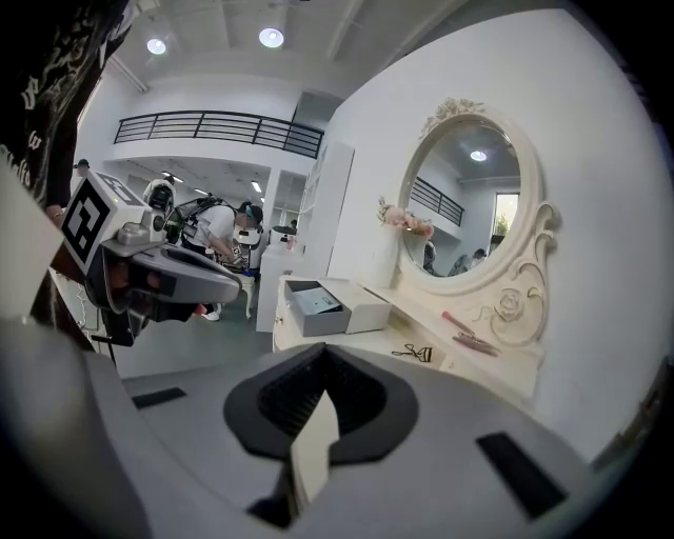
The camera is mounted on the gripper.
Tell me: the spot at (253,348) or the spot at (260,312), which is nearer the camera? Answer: the spot at (253,348)
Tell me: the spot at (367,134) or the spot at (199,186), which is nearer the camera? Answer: the spot at (367,134)
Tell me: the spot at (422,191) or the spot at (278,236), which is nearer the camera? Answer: the spot at (422,191)
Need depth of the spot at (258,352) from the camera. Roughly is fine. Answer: 117 centimeters
